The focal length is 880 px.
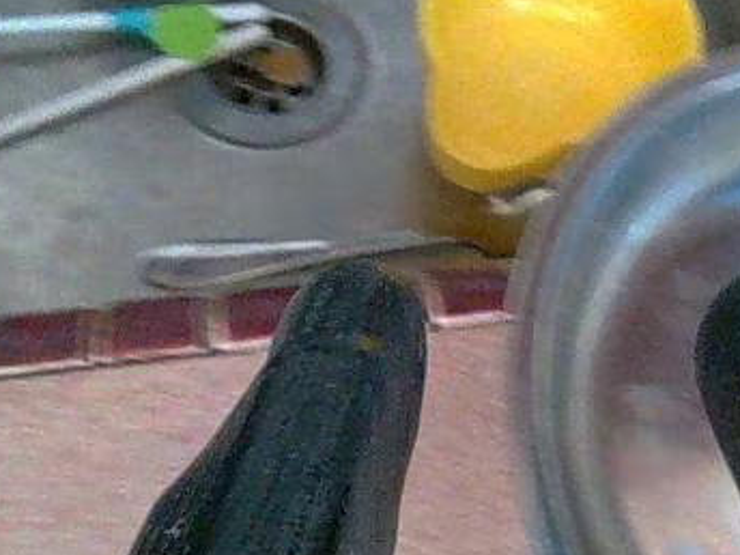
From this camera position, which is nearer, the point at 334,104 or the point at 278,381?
the point at 278,381

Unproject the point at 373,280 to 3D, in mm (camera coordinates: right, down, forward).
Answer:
(1, 0, 99)

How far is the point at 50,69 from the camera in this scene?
347 mm

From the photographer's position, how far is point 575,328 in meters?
0.143

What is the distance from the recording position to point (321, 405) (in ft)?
0.241

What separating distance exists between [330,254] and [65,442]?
18.6 cm

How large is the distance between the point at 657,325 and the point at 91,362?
101 millimetres

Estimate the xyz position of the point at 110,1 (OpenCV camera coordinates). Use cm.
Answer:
(-10.2, -11.0, 36.2)

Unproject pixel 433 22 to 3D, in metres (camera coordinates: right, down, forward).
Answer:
(0.023, -0.093, 0.316)

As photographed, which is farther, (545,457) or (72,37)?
(72,37)

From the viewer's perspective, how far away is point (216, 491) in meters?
0.067

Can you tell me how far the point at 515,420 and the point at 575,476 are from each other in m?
0.015

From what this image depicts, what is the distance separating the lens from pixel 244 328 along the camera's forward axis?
16.7 cm

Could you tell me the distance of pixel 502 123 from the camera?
30.6cm

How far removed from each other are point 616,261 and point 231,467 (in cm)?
9.8

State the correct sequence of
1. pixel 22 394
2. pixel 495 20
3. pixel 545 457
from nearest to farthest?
pixel 545 457 → pixel 22 394 → pixel 495 20

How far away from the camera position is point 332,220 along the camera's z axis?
1.138 ft

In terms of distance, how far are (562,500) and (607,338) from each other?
0.032m

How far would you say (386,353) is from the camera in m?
0.086

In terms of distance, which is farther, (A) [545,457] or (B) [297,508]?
(A) [545,457]

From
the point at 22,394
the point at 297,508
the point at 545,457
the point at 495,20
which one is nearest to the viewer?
the point at 297,508

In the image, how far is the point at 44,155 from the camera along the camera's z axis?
340mm

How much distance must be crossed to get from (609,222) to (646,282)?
1.6cm
